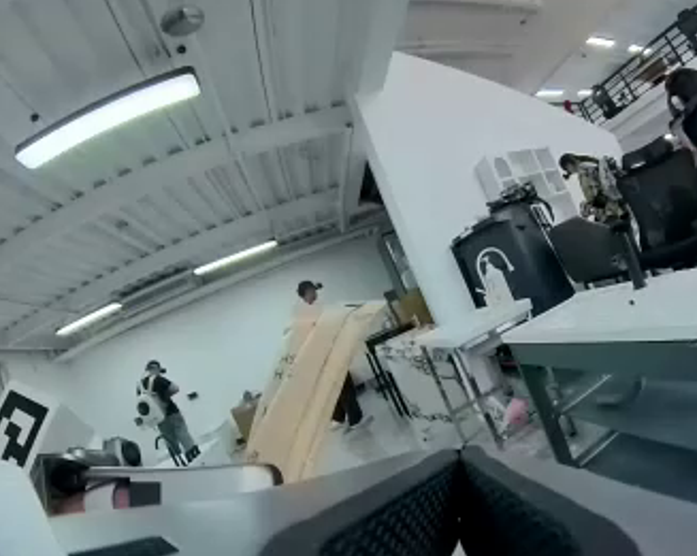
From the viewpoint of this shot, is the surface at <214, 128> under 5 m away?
Yes
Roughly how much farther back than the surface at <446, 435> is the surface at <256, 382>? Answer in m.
3.05 m
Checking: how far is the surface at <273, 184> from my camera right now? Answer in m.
3.87 m
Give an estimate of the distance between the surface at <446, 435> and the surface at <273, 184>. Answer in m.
3.24 m
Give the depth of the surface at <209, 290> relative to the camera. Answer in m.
5.11 m
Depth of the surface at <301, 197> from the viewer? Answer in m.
4.45 m
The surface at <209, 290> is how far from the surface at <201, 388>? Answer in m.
1.50 m
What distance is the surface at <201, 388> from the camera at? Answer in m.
5.04 m
